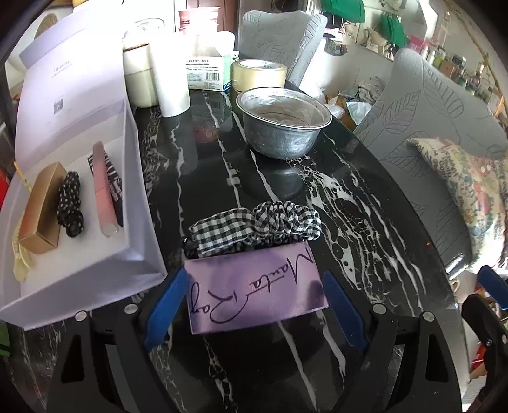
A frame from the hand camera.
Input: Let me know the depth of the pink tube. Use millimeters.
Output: Approximately 126mm
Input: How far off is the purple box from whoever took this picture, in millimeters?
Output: Approximately 116mm
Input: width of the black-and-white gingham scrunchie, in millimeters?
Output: Approximately 29mm
